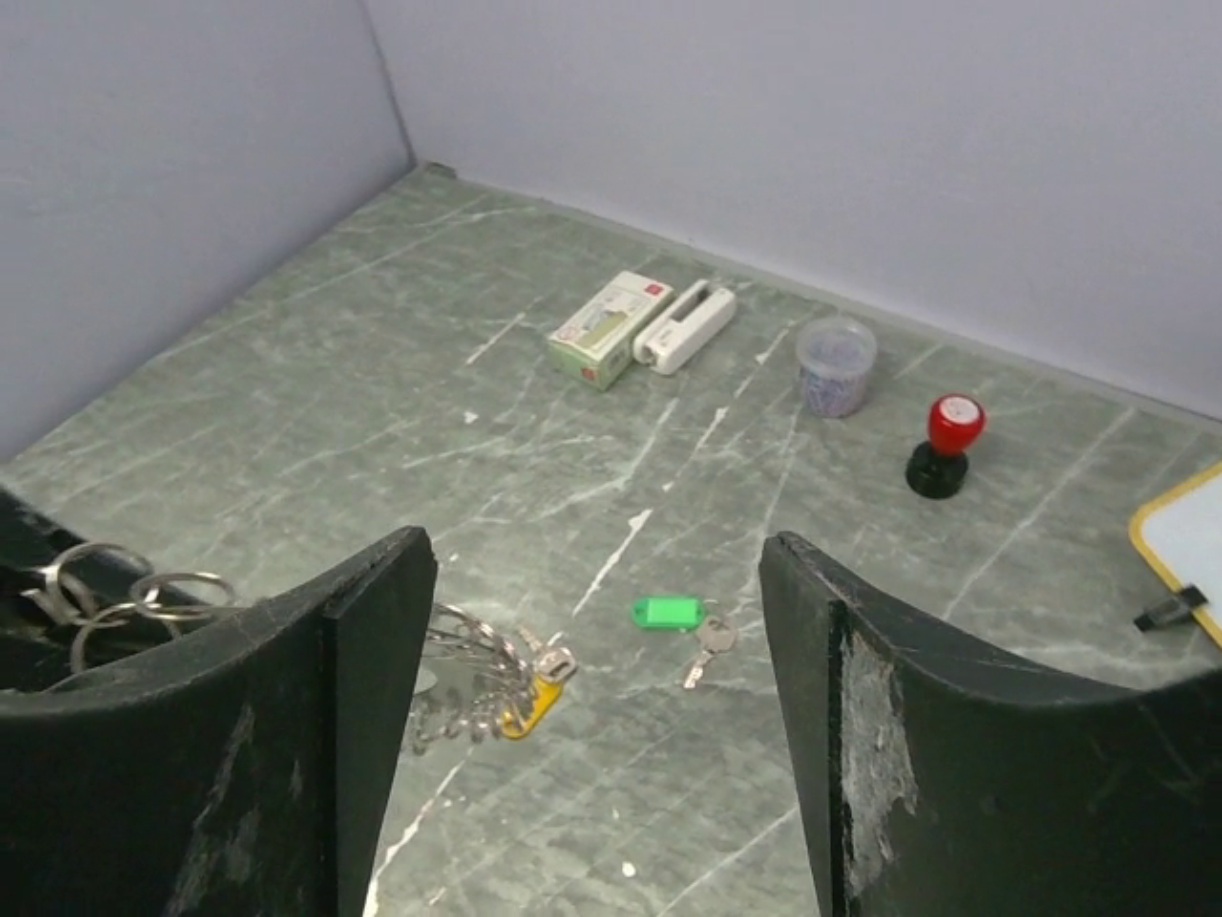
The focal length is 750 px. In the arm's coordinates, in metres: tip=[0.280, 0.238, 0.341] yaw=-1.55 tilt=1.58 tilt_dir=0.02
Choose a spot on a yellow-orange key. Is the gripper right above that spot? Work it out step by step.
Yellow-orange key: pixel (558, 663)
Where the gripper would land: (677, 875)
Error right in the picture ≈ -0.071 m
Error up in the picture ≈ 0.123 m
Picture right, in the arm's axes = (cos(yaw), sin(yaw)) = (cos(-1.55), sin(-1.55)) = (0.021, -1.000)
Picture up, in the arm's axes = (-sin(yaw), cos(yaw)) = (1.000, 0.021)
Move = error right × picture right + error up × picture up = -0.071 × (0.021, -1.000) + 0.123 × (1.000, 0.021) = (0.122, 0.074) m
Goal = tip + move = (0.280, 0.238) + (0.122, 0.074) = (0.402, 0.312) m
Length of the move = √(0.122² + 0.074²) = 0.143 m
Lined up (within 0.02 m)? 0.143 ≥ 0.02, so no
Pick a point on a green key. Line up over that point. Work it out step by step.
Green key: pixel (655, 612)
Where the gripper would land: (677, 875)
Error right in the picture ≈ -0.008 m
Error up in the picture ≈ 0.156 m
Picture right, in the arm's axes = (cos(yaw), sin(yaw)) = (cos(-1.55), sin(-1.55)) = (0.021, -1.000)
Picture up, in the arm's axes = (-sin(yaw), cos(yaw)) = (1.000, 0.021)
Move = error right × picture right + error up × picture up = -0.008 × (0.021, -1.000) + 0.156 × (1.000, 0.021) = (0.156, 0.011) m
Goal = tip + move = (0.280, 0.238) + (0.156, 0.011) = (0.436, 0.249) m
Length of the move = √(0.156² + 0.011²) = 0.156 m
Lined up already (within 0.02 m)? 0.156 ≥ 0.02, so no
